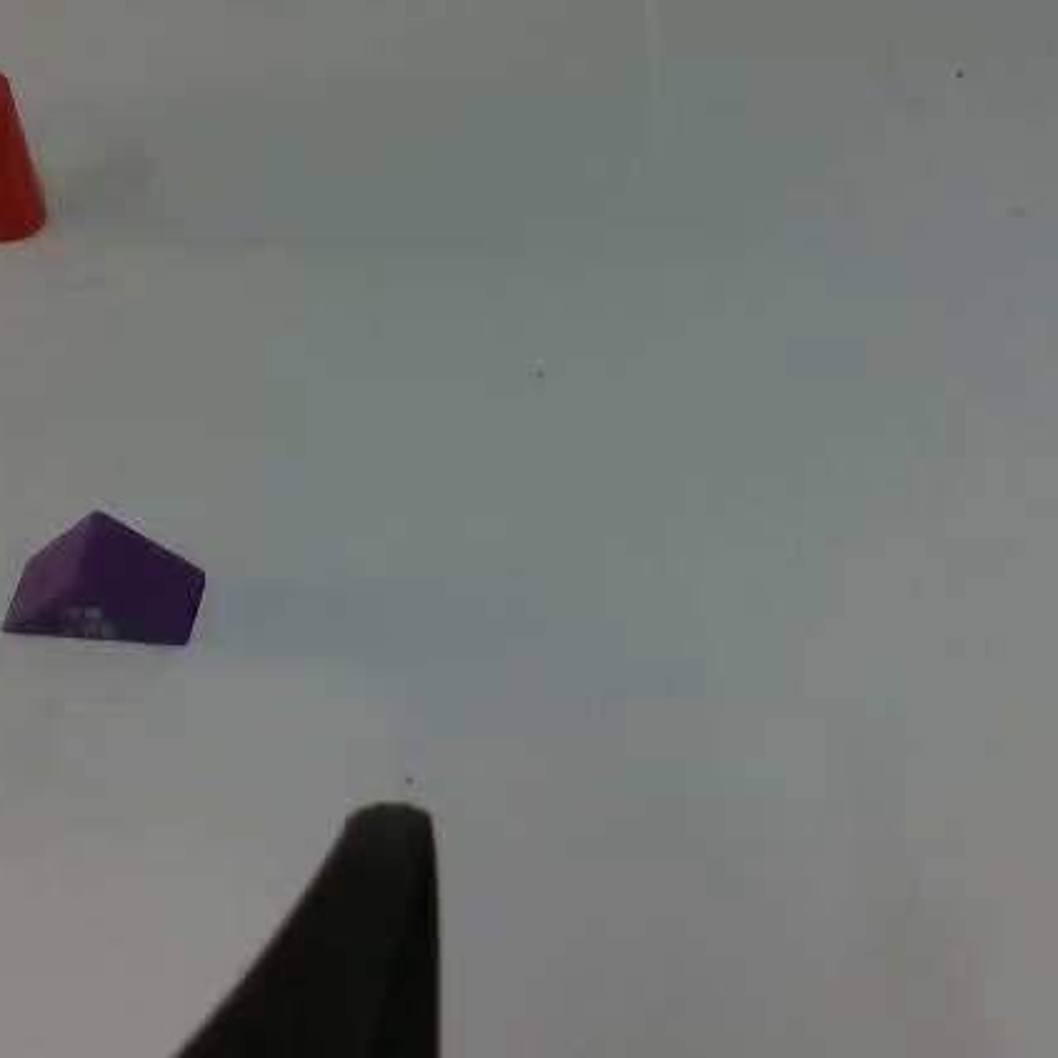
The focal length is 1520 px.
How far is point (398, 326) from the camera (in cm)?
56.9
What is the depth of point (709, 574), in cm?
49.3
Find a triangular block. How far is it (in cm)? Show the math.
Pixel: (108, 584)
Endpoints: (22, 570), (204, 584)
Apparent size = sqrt((204 - 22)^2 + (584 - 570)^2) = 183 px
Physical size: about 5.8 cm
Distance from the camera = focal length * physical size / apparent size = 1520 * 5.8 / 183 = 48.2 cm
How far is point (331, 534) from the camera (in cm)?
50.5
